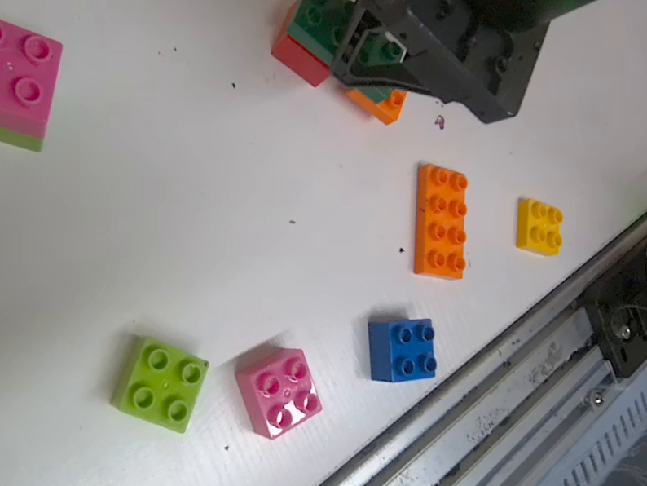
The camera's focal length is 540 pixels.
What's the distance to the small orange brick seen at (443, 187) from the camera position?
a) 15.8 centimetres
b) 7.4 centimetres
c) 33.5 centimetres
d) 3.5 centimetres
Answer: c) 33.5 centimetres
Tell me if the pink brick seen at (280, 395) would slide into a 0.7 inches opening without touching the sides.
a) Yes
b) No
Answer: b) No
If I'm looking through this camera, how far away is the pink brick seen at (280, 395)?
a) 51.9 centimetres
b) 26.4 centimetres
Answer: b) 26.4 centimetres
